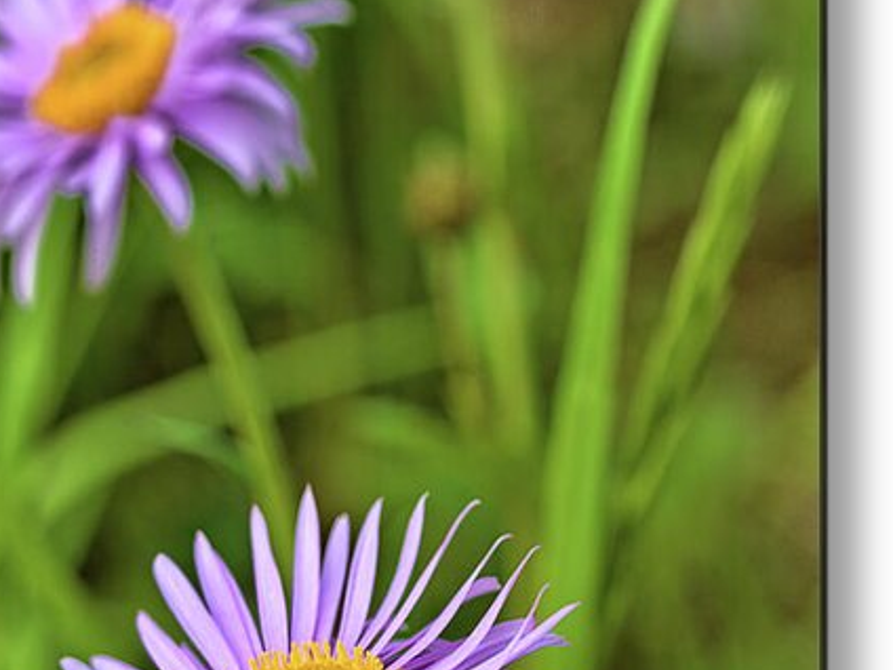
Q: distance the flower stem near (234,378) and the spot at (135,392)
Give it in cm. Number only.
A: 0.9
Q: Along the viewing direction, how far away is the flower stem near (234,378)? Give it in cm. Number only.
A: 31.8
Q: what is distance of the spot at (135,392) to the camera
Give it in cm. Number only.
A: 32.2
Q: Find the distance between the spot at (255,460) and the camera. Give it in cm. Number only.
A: 31.8
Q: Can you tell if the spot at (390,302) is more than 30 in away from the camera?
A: No.
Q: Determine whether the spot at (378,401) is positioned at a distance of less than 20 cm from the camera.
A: No.
